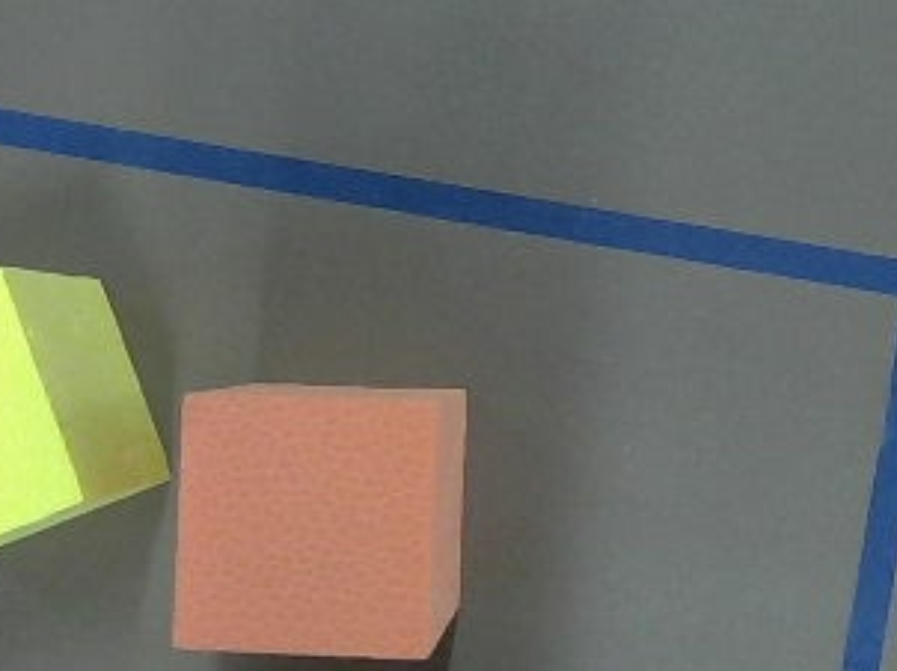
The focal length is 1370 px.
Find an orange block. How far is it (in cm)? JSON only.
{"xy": [319, 494], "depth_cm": 32.1}
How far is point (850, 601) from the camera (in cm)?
37.5
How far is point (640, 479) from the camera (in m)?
0.379
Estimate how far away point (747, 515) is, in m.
0.377
